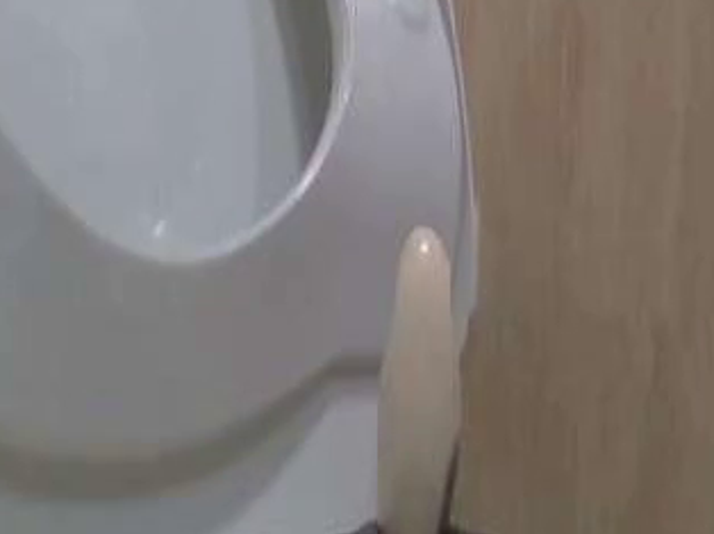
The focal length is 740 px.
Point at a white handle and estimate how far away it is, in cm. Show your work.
Location: (424, 362)
Endpoints: (378, 434), (458, 434)
Size in the image = 458 − 378 = 80 px
Real size ≈ 2.1 cm
Distance = focal length × real size / size in the image = 740 × 2.1 / 80 = 19.4 cm
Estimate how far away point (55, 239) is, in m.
0.28
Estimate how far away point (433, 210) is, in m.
0.42
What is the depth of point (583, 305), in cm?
73.4
